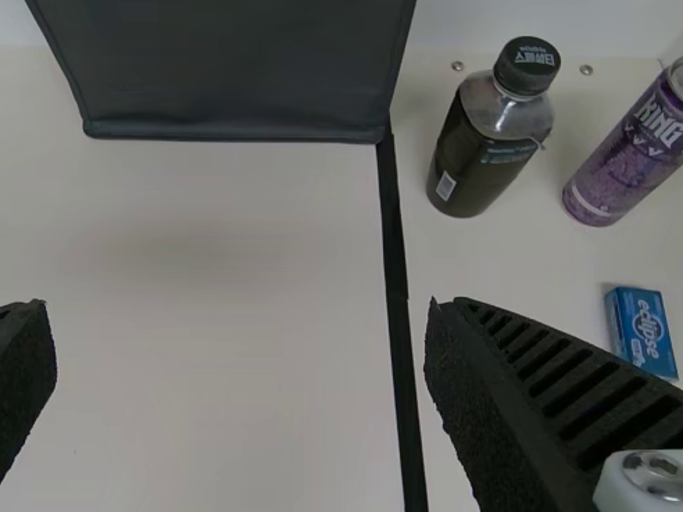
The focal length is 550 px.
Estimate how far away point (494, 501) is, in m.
0.082
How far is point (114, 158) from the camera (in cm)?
53.1
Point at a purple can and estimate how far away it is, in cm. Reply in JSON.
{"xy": [646, 140], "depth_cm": 40.8}
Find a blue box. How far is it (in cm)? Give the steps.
Position in the image: (643, 330)
Endpoints: (611, 339), (668, 328)
Span in pixels = √((668 − 611)² + (339 − 328)²) = 58 px
Real span ≈ 4.5 cm
Depth = focal length × real span / span in pixels = 550 × 4.5 / 58 = 42.7 cm
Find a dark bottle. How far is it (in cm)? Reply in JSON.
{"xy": [493, 135], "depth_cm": 39.9}
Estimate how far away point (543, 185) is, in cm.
52.7
